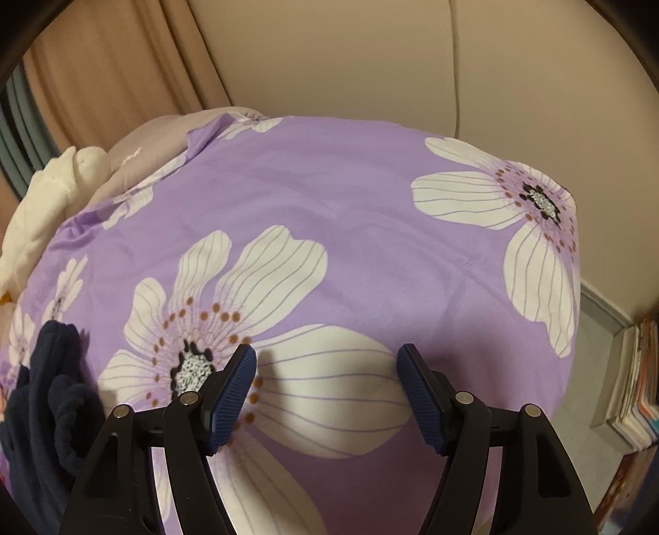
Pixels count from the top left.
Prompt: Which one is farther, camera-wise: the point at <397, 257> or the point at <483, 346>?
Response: The point at <397, 257>

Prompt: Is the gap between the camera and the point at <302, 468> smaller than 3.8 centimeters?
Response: Nope

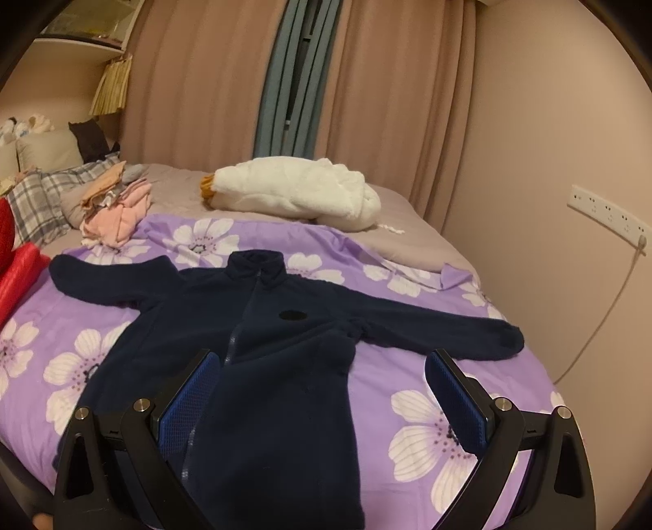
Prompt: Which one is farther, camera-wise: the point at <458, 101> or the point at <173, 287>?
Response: The point at <458, 101>

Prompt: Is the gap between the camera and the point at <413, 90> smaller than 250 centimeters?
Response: Yep

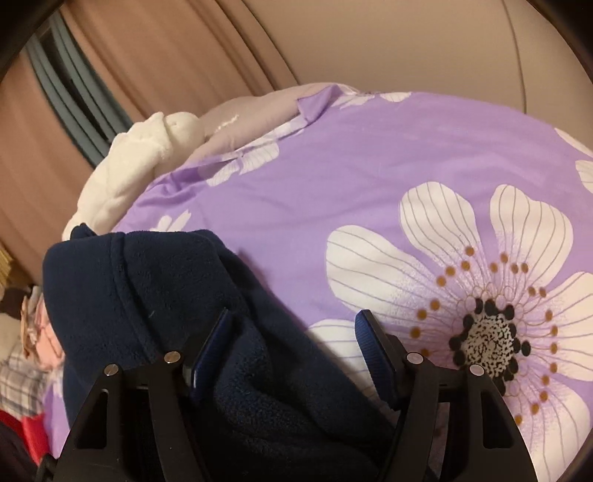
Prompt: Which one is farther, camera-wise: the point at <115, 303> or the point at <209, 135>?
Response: The point at <209, 135>

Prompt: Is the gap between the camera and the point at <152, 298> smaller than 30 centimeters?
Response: Yep

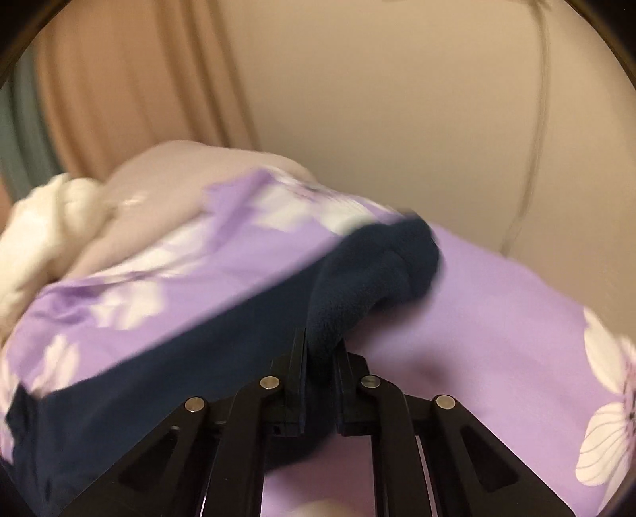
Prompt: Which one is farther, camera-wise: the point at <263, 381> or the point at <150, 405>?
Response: The point at <150, 405>

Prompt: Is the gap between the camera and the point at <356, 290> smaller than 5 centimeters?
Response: Nope

